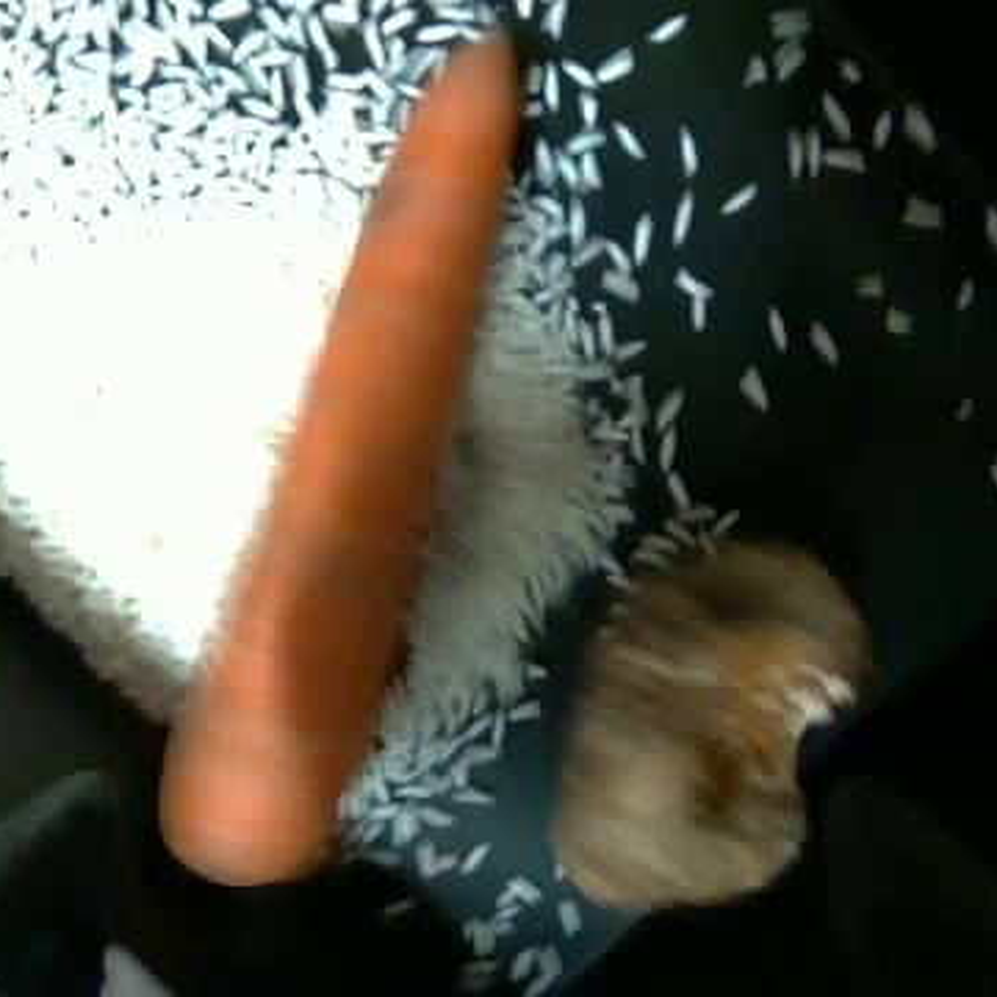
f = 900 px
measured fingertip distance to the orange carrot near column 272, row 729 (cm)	4.9
